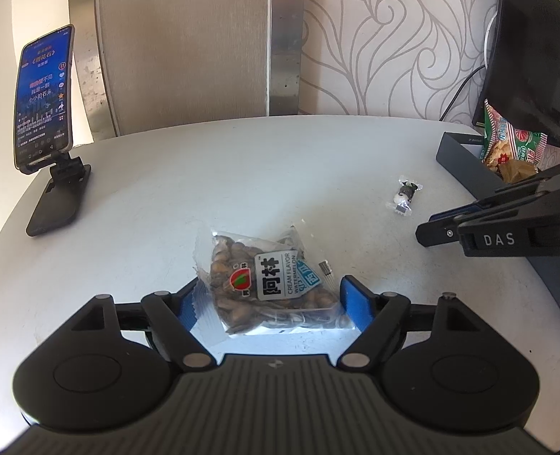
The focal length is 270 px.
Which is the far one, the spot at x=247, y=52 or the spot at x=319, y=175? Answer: The spot at x=247, y=52.
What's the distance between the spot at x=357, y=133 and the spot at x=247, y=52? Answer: 0.219 m.
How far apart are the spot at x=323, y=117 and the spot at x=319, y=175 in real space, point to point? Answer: 0.167 m.
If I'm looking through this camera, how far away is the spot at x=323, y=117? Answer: 0.381 m.
